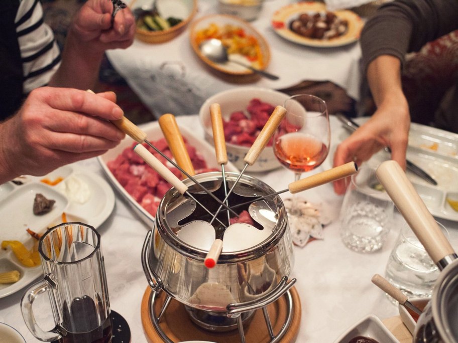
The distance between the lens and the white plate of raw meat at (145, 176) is 1091 mm.
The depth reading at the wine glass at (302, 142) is 1018 mm.
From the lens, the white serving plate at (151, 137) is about 1204 mm away.
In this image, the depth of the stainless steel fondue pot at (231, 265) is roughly 760 mm.
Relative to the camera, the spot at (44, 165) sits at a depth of 909 mm.
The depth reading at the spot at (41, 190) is 1067 mm.
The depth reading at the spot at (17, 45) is 1223 mm.
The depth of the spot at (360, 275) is 969 mm.
